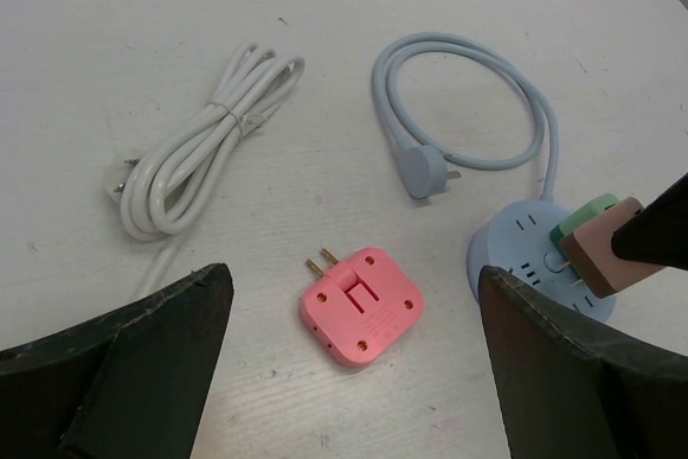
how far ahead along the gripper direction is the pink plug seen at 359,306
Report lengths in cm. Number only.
5.4

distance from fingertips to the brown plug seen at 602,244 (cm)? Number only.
17.0

